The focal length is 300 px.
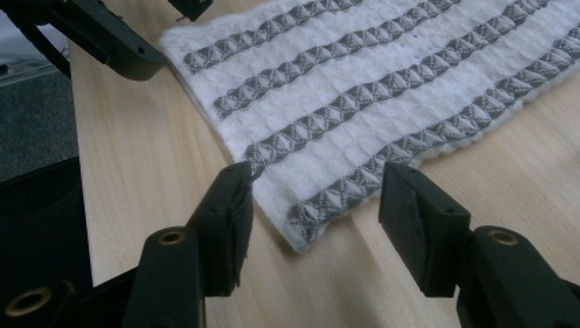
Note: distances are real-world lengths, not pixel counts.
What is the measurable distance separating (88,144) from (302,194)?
10.5 centimetres

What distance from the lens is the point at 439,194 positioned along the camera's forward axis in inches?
2.99

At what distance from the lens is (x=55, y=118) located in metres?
0.921

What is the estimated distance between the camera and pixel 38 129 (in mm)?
900

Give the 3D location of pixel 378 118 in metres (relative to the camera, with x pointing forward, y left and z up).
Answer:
(0.149, -0.044, 0.023)

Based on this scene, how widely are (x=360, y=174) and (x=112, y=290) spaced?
99 millimetres

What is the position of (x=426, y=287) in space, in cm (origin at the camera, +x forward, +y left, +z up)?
(7.3, -3.4, -3.1)

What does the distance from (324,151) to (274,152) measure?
0.023m

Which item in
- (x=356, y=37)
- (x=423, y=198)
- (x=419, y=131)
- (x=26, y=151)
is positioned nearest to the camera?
(x=423, y=198)

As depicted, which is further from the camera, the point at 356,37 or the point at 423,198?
the point at 356,37

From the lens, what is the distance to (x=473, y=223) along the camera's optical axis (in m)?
0.124

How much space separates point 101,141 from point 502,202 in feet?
0.609

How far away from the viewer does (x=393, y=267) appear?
0.380 feet

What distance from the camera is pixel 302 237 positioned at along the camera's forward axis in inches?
4.61

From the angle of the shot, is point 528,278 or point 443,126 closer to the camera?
point 528,278

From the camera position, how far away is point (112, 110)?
0.493ft

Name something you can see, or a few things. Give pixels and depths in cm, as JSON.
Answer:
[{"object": "towel", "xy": [382, 82], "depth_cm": 16.0}]

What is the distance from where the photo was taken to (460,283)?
0.069 meters
